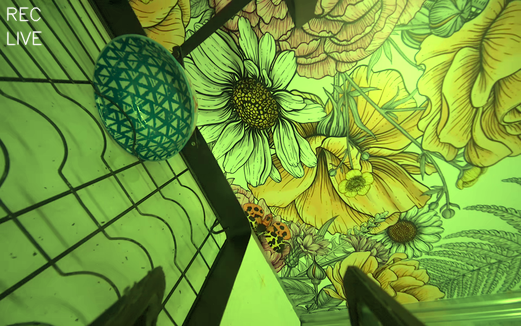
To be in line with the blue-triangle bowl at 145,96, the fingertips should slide 13.7 cm to the left.
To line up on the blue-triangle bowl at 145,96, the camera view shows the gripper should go up.
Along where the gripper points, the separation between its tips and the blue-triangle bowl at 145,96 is 18.8 cm.
